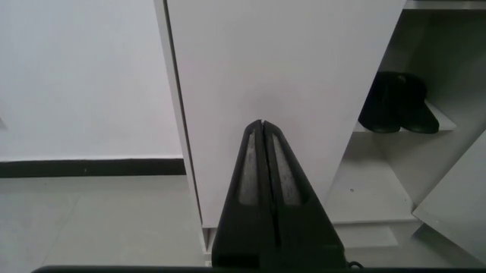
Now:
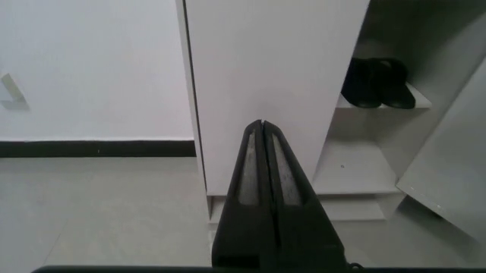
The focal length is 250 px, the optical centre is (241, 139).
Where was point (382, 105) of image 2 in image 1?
[401, 129]
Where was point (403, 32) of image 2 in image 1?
[420, 42]
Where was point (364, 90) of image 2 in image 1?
[379, 111]
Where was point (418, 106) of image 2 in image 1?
[441, 129]
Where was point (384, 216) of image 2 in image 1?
[397, 243]
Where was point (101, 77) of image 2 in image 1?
[84, 93]
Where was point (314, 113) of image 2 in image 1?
[324, 144]
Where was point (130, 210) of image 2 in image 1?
[119, 238]
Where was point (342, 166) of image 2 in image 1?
[352, 190]
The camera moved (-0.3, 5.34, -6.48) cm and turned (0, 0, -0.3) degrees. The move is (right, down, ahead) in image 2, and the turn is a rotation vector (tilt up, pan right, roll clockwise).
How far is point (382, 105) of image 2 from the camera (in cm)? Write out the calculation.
Same point in image 1: (401, 129)
Lens distortion: small
Corrected for the turn = (401, 129) rotated by (0, 0, 0.3) degrees = (401, 130)
Shift in y = 130 - 105 = 25 px
Pixels from centre = 130 - 139 = -9 px
Depth = (focal length * move down - pixels from centre * move ahead) / shift = (250 * 5.34 - (-9) * (-6.48)) / 25 = (1335 - 58.32) / 25 = 1276.68 / 25 = 51.1 cm
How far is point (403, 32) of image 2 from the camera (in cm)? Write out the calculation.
Same point in image 1: (420, 42)
Lens distortion: small
Corrected for the turn = (420, 42) rotated by (0, 0, 0.3) degrees = (421, 43)
Shift in x = 421 - 403 = 18 px
Pixels from centre = 421 - 241 = 180 px
Depth = (focal length * move right - pixels from centre * move ahead) / shift = (250 * (-0.3) - 180 * (-6.48)) / 18 = (-75 - (-1166.4)) / 18 = 1091.4 / 18 = 60.6 cm
